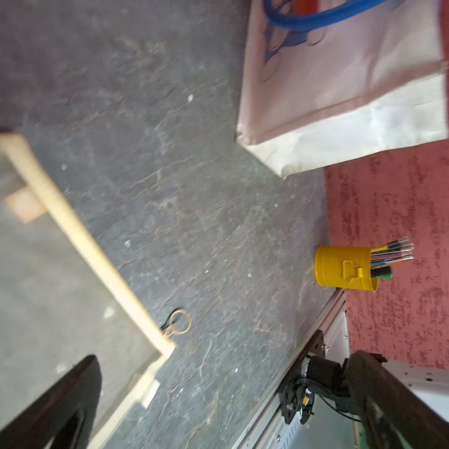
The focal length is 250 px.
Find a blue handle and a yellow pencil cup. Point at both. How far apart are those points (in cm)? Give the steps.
Blue handle: pixel (309, 22), depth ~ 28.1 cm
Yellow pencil cup: pixel (342, 262), depth ~ 54.9 cm
Difference across the image ~ 33.2 cm
Depth difference = 54.9 - 28.1 = 26.8 cm
Straight-line distance = sqrt(difference across the image**2 + depth difference**2) = sqrt(33.2**2 + 26.8**2) = 42.7 cm
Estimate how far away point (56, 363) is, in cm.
19.3
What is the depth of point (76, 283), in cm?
20.5
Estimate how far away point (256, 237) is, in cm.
41.1
